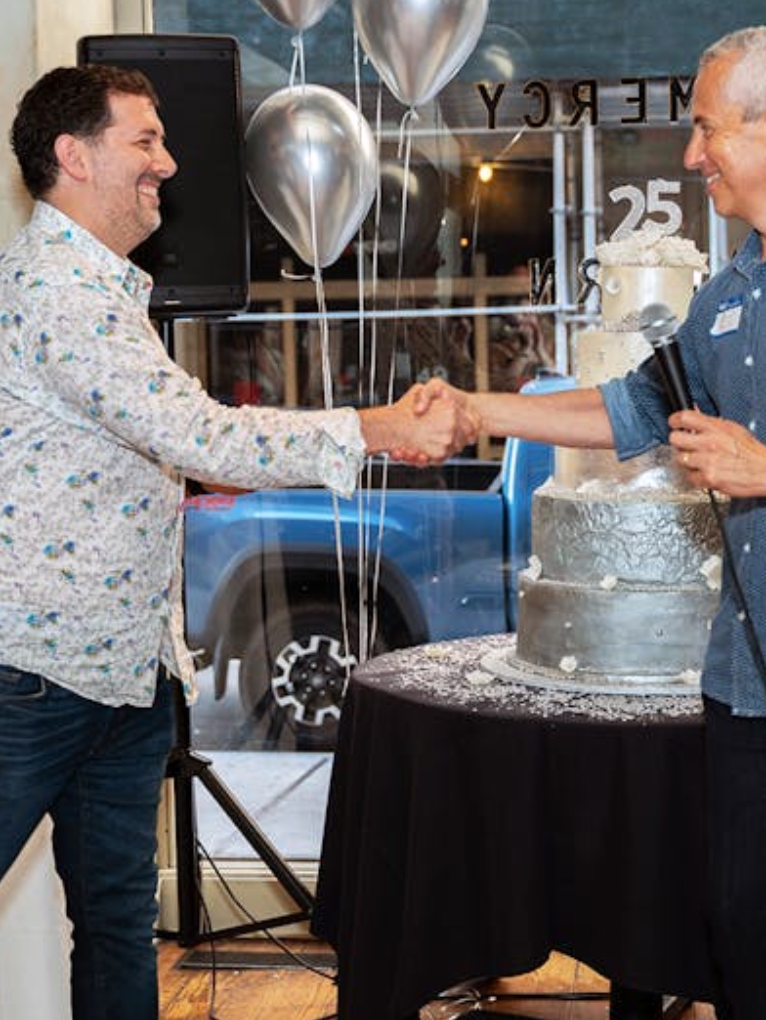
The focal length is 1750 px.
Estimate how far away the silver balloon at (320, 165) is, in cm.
352.7
